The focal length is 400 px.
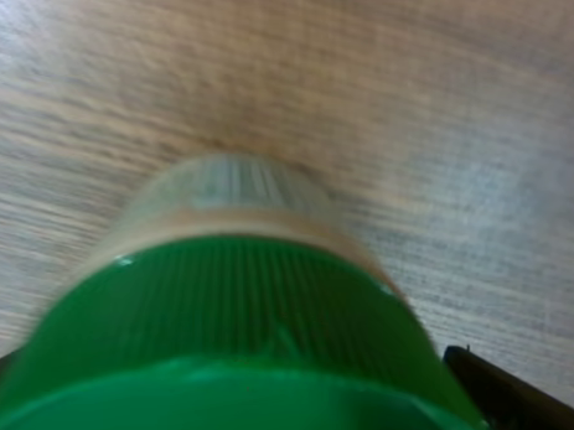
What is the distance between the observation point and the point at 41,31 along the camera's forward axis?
93 mm

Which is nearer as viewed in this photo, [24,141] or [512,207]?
[24,141]

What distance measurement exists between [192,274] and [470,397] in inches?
2.47

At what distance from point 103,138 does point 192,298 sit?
0.206 ft

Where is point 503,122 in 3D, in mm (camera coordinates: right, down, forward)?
(59, -26, 117)

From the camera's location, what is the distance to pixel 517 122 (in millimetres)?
118

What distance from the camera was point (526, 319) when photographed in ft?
0.466

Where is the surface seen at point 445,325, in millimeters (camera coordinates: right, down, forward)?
(52, 37, 139)

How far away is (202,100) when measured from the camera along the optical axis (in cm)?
10.4

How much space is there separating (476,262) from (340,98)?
68 millimetres

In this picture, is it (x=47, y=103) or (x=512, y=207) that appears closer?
(x=47, y=103)

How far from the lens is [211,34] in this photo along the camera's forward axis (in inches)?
3.91

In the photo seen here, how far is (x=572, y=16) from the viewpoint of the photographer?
0.110 meters

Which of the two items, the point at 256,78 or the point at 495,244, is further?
the point at 495,244

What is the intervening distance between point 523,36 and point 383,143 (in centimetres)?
4.3

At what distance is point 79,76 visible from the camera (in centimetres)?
9.8

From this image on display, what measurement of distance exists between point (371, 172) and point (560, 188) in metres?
0.058

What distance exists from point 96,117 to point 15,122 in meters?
0.022

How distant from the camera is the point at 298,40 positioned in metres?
0.103

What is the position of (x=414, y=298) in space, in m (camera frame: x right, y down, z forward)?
(0.041, 0.027, 0.134)

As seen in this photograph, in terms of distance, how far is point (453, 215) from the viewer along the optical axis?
0.125 meters
